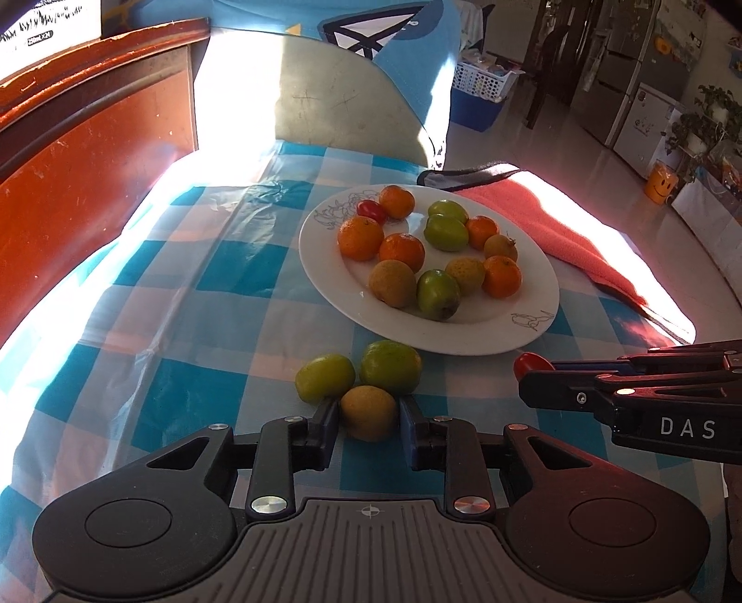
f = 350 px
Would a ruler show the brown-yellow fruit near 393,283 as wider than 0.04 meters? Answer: no
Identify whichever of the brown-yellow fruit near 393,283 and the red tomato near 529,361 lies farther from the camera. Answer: the brown-yellow fruit
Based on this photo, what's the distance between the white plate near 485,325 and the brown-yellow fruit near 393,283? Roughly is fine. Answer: 0.07 meters
